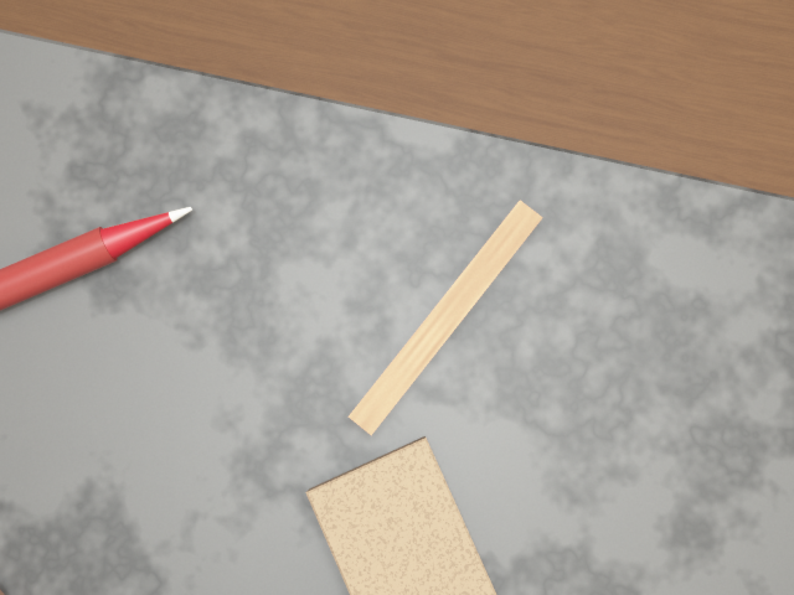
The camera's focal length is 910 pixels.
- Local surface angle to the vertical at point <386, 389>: 90°
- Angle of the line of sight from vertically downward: 7°
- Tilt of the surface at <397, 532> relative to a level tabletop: 0°
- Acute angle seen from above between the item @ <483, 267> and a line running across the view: 52°
